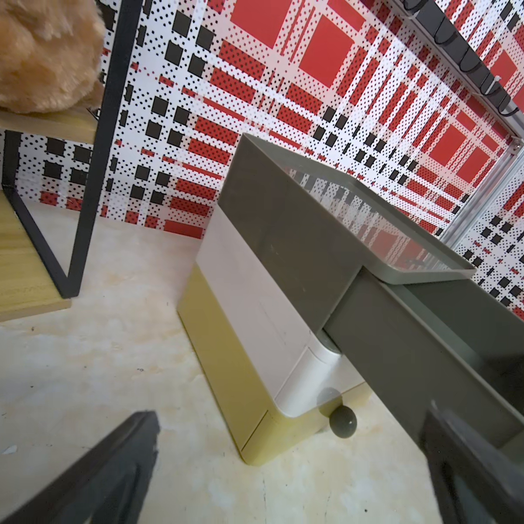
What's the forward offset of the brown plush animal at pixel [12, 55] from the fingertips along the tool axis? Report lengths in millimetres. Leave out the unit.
108
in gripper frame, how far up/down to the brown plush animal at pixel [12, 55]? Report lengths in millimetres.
up 106
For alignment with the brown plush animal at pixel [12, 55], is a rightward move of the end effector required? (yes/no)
no
